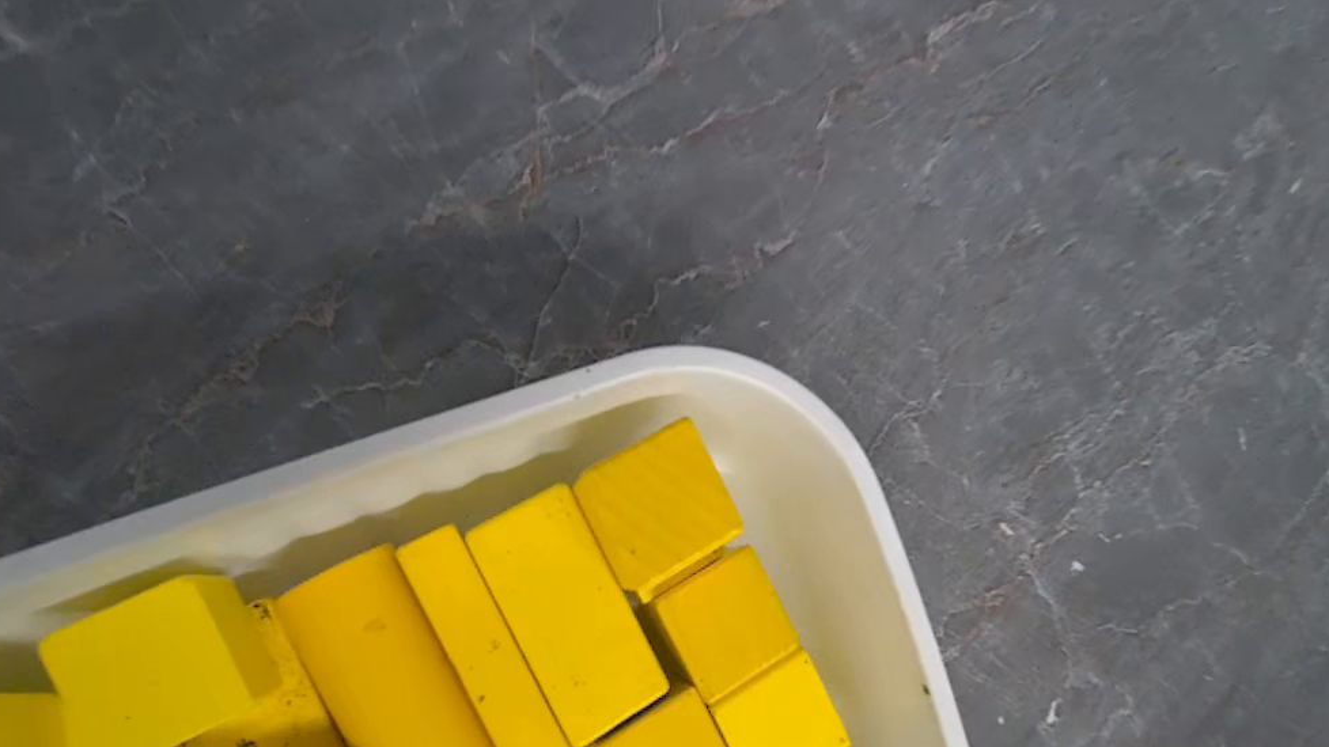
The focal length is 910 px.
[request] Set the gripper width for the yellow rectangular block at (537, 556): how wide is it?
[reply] ~28mm
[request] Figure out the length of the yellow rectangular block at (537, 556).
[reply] ~57mm
